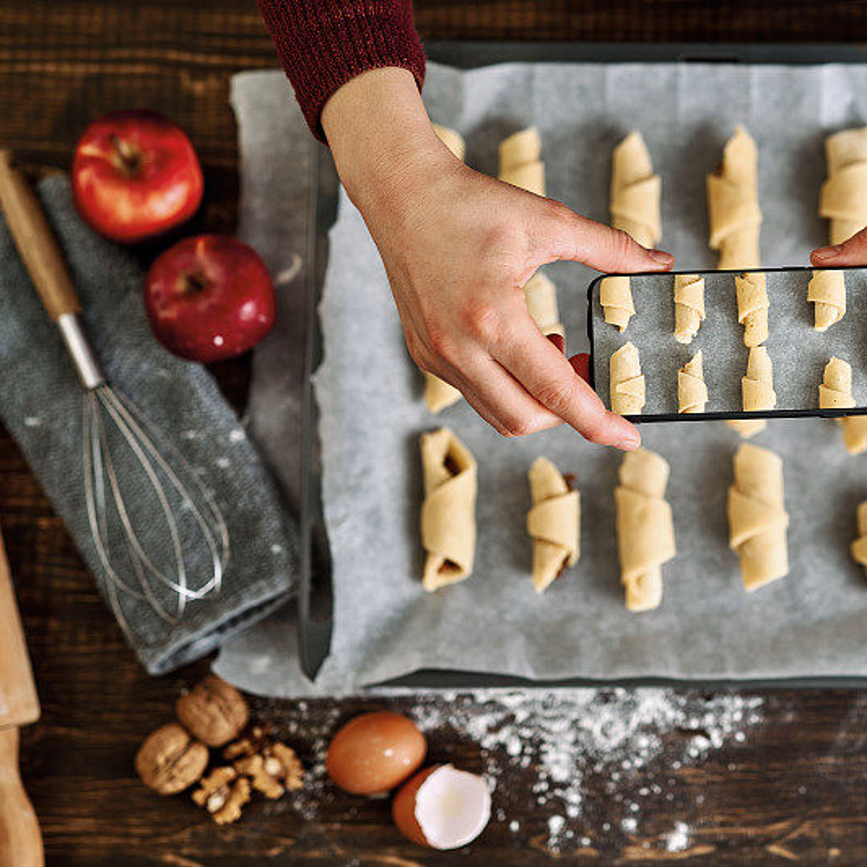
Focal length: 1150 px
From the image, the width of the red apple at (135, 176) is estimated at 7.4 centimeters.
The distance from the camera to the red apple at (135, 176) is 64.3 centimeters.
